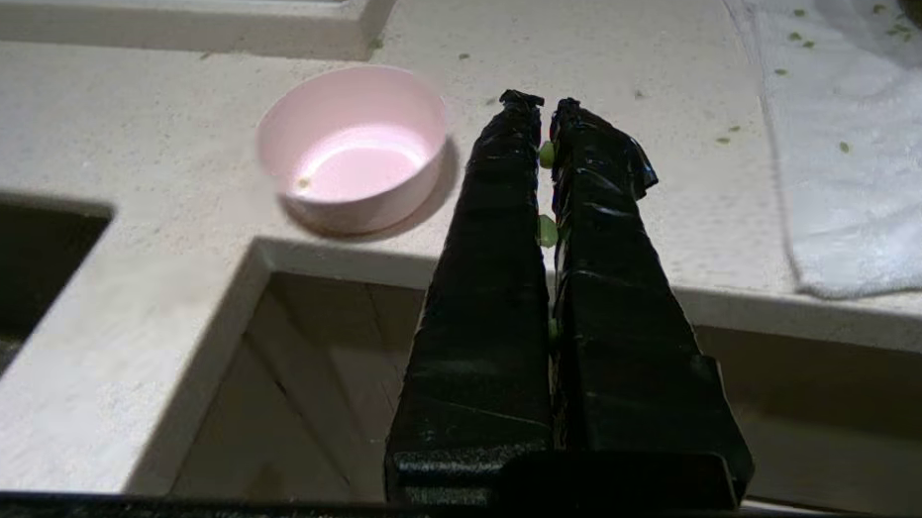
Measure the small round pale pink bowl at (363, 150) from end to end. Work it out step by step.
Real span ≈ 11.6 cm
Edge pixels: (257, 150), (442, 150)
Apparent span = 442 − 257 = 185 px
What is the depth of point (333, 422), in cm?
59.3
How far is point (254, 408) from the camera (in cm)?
44.0
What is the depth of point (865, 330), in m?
0.36
